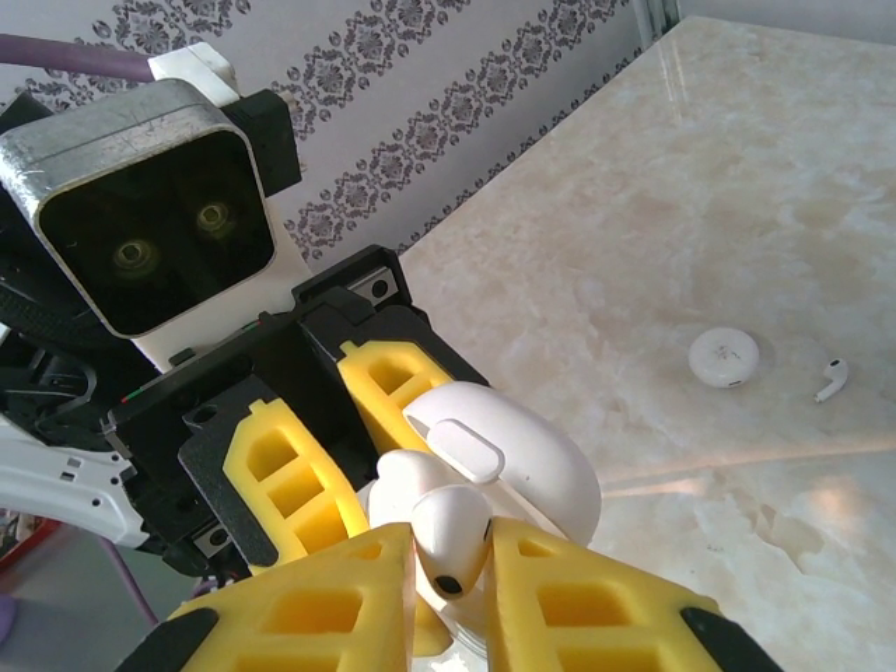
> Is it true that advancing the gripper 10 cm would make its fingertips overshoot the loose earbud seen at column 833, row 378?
No
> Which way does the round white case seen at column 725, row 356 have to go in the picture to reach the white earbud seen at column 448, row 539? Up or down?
Down
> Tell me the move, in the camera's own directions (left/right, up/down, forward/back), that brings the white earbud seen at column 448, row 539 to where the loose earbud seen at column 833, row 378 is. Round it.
27 cm to the right / 0 cm up / 30 cm forward
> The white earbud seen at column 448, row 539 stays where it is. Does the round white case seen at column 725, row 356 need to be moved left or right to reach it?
Left
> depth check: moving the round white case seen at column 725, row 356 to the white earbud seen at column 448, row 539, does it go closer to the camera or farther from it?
Closer
